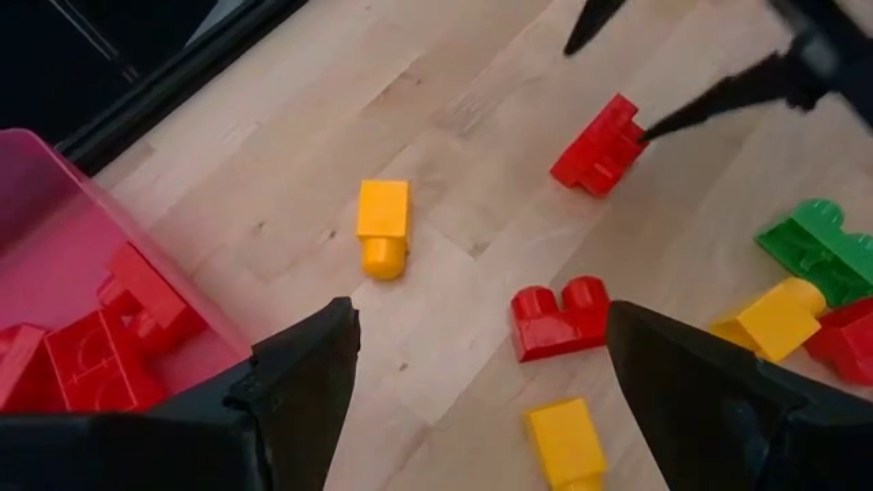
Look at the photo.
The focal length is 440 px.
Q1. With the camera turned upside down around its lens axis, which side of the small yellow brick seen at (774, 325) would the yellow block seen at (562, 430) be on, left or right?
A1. Right.

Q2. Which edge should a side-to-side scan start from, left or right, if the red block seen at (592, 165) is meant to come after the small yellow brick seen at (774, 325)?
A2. Right.

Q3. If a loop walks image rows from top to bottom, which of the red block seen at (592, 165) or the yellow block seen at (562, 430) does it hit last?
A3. The yellow block.

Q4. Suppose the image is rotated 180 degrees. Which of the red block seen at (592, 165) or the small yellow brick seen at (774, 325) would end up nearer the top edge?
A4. The small yellow brick.

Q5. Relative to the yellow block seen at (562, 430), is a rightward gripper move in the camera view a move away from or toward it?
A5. Toward.

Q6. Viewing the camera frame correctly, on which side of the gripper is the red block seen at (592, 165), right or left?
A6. Right.

